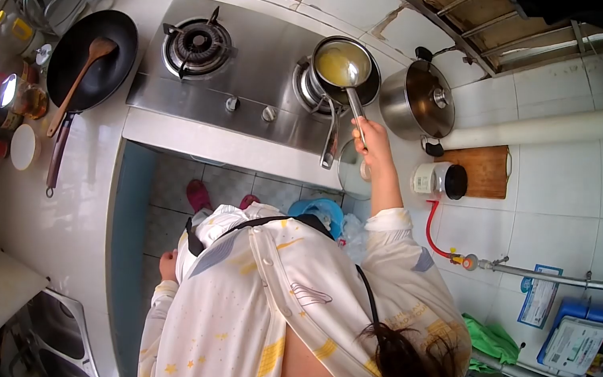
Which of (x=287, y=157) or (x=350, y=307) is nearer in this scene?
(x=350, y=307)

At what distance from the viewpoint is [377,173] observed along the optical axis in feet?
1.532

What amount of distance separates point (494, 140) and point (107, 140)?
1159 millimetres

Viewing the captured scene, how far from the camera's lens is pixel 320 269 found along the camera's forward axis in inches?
11.89

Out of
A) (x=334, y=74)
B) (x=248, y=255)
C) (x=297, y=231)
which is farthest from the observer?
(x=334, y=74)

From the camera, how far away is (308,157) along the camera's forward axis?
713 millimetres

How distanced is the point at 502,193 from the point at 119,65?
4.044ft

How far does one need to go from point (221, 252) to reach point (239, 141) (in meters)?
0.375

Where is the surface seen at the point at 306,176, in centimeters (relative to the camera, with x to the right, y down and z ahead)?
(1.4, -3.4, 71.0)

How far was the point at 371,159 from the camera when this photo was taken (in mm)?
481

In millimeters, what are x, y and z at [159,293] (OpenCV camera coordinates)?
(-296, 227, 419)

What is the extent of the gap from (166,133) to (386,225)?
555 mm

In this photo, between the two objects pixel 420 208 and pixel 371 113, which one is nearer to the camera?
pixel 371 113

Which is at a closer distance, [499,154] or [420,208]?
[499,154]

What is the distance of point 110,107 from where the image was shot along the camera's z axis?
18.63 inches

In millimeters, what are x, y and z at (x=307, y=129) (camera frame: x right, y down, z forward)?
(21, -196, 803)

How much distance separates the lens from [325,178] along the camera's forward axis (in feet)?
2.392

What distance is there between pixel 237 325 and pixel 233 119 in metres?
0.532

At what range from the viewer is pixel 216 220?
0.498m

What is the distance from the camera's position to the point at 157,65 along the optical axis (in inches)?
20.36

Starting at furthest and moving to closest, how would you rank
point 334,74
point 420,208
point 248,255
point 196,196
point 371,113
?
point 196,196 > point 420,208 > point 371,113 > point 334,74 > point 248,255

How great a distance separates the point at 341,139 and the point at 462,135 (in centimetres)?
43.7

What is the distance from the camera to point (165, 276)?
0.511 metres
